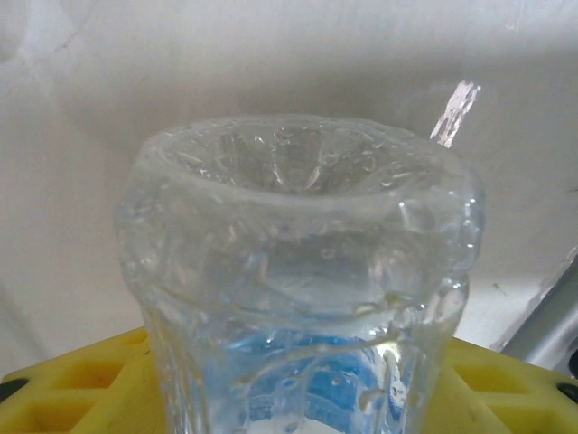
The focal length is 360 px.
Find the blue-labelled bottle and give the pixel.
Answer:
[302, 271]

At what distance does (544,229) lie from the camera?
0.343 feet

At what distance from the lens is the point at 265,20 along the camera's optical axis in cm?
8.8

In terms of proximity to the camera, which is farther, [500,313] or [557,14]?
[500,313]

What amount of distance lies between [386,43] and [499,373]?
78mm

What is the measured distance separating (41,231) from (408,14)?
0.436ft

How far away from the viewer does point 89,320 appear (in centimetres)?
14.0

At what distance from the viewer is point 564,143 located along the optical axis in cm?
9.3

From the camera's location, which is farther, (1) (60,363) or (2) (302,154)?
(2) (302,154)

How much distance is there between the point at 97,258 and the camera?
126 millimetres

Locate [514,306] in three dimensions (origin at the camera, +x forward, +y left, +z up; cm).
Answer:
(11.7, -7.6, -3.0)

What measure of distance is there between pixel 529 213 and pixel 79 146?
0.446ft

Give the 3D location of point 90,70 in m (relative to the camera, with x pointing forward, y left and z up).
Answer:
(0.097, 0.054, 0.041)

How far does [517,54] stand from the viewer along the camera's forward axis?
8.5 centimetres

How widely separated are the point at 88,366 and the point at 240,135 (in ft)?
0.222

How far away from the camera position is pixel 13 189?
0.117 m

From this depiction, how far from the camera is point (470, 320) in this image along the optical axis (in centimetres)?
12.2

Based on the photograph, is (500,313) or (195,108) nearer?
(195,108)
